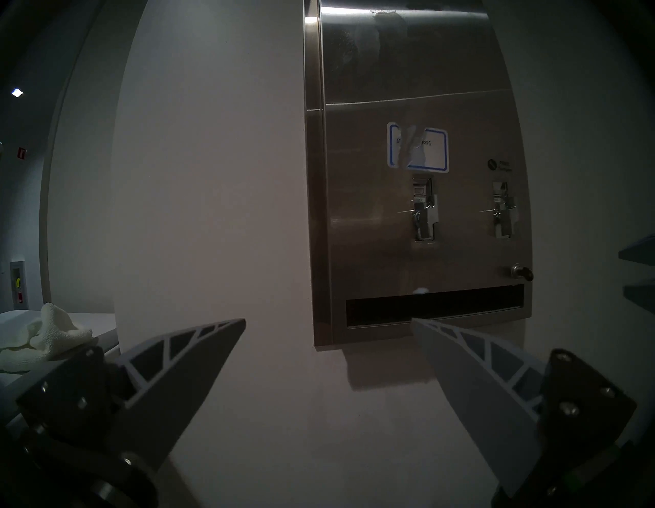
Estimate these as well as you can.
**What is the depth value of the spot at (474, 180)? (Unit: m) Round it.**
0.30

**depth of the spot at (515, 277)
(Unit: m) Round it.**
0.32

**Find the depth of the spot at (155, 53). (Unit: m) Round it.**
0.30

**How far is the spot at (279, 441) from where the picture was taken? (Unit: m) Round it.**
0.33

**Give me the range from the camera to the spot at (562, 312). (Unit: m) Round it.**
0.40

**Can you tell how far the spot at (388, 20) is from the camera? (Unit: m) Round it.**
0.29

